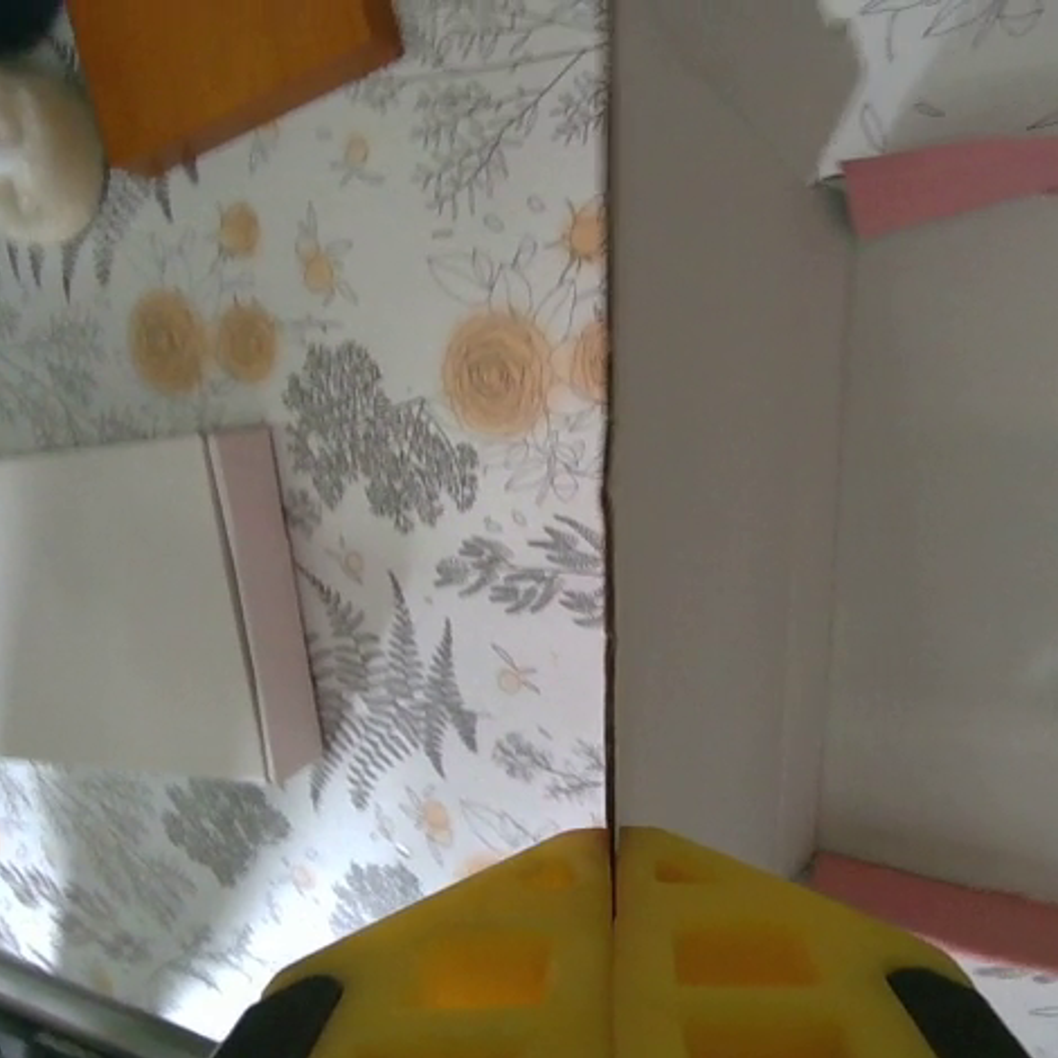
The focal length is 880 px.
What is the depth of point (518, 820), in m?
0.32
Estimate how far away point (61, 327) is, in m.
0.36
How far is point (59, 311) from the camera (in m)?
0.36
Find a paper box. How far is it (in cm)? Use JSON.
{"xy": [106, 606], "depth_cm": 34.0}
